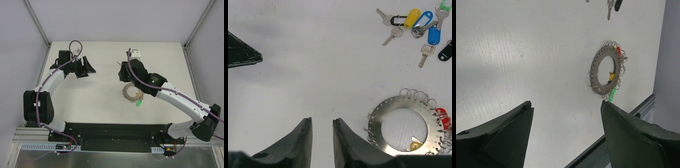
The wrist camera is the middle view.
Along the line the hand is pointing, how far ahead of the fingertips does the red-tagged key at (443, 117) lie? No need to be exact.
Estimated 11 cm.
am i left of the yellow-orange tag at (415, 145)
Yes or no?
yes
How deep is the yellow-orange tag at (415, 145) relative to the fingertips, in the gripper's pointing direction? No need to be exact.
Looks like 7 cm.
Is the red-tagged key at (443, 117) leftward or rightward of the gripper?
Right, judging by the image.
